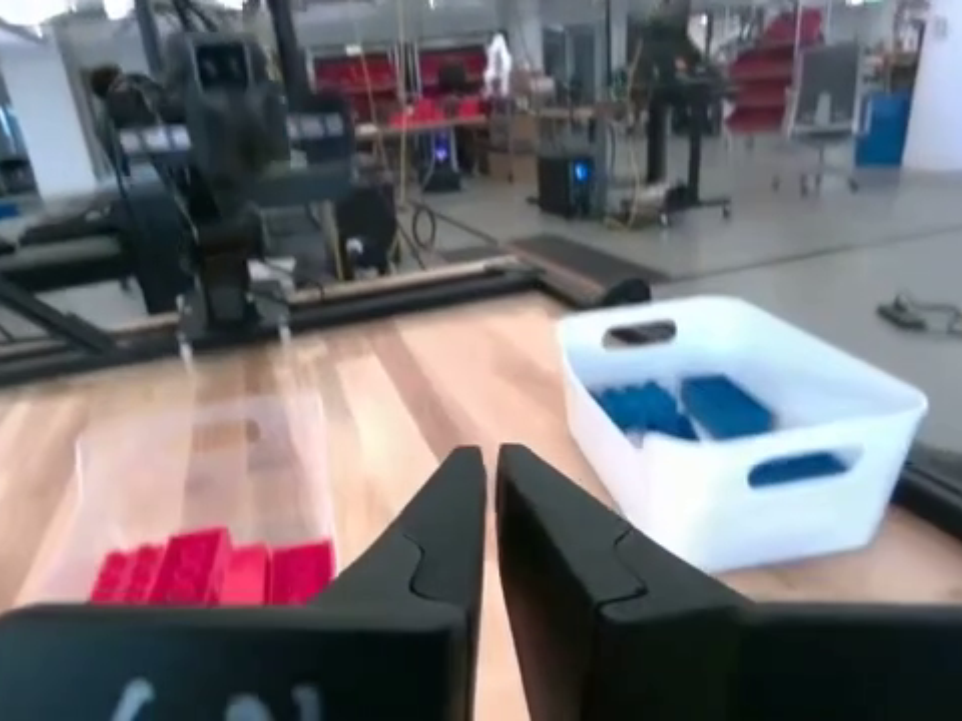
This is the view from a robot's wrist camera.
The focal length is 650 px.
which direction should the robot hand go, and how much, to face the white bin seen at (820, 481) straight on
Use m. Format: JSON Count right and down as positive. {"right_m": 0.178, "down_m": 0.107}
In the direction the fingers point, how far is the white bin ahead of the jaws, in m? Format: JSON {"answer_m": 0.174}
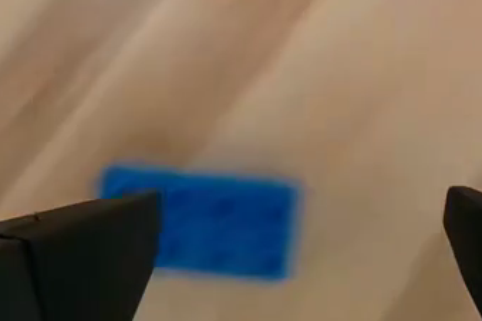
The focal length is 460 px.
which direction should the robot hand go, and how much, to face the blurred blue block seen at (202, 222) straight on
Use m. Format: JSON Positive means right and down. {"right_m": -0.031, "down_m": 0.029}
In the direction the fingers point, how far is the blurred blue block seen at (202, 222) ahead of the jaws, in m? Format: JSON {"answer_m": 0.042}
